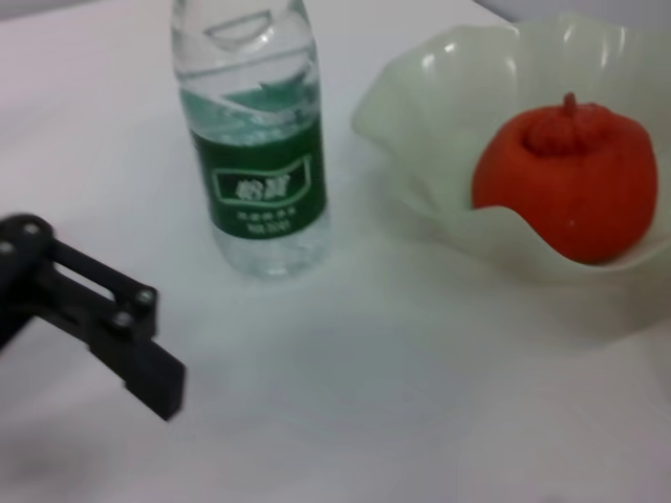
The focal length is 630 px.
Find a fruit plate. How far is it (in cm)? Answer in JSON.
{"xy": [419, 137], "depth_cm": 36.1}
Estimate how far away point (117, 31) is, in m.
0.544
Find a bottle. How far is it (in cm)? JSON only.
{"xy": [257, 157], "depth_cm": 26.6}
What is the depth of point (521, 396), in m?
0.261
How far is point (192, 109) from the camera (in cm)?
26.1
